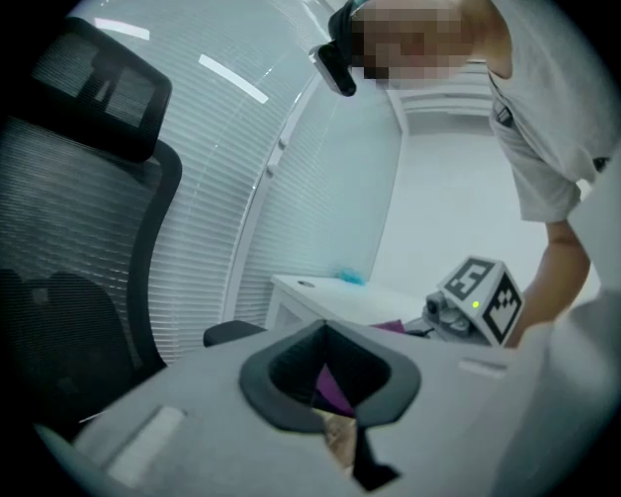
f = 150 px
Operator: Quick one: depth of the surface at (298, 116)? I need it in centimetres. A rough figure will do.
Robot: 45 centimetres
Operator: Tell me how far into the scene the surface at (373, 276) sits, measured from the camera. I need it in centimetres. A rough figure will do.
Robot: 127 centimetres
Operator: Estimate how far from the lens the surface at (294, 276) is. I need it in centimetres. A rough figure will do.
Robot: 60 centimetres
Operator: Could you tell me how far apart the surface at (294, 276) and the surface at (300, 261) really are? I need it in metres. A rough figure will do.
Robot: 0.08 metres
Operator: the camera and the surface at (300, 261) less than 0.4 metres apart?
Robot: nope
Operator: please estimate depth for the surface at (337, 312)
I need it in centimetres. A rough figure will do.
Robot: 34 centimetres
